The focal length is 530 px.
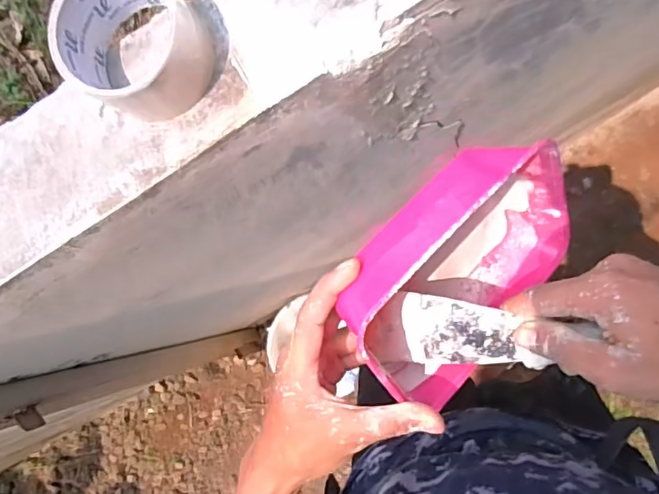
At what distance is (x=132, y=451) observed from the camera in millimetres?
1361

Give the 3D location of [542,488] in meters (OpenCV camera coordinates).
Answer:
(0.142, 0.160, 0.332)

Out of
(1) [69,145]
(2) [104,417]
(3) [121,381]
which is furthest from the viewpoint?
(2) [104,417]

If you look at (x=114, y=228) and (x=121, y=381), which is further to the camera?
(x=121, y=381)

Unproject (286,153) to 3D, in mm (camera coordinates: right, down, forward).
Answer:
(-34, -75, 436)

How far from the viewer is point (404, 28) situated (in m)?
0.354

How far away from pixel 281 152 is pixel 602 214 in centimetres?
102.6

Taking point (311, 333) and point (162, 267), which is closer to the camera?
point (311, 333)

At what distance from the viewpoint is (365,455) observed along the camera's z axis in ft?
1.683

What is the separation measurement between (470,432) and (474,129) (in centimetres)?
37.7

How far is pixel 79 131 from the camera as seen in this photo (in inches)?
15.42

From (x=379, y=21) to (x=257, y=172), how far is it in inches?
6.13

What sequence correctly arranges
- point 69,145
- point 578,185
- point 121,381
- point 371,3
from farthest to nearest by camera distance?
point 578,185, point 121,381, point 69,145, point 371,3

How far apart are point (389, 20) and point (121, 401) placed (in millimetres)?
1261

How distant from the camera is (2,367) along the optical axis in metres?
0.584

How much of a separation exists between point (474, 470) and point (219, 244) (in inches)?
12.32

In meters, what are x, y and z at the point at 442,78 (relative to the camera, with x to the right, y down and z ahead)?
(0.100, -0.147, 0.462)

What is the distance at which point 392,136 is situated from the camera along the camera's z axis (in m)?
0.533

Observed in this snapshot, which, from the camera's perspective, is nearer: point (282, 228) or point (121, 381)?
point (282, 228)

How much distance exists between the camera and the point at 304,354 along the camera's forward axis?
0.303 metres

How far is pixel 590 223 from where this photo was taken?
1197 millimetres

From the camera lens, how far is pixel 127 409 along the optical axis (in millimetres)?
1354

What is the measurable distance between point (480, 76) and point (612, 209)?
86.3 cm
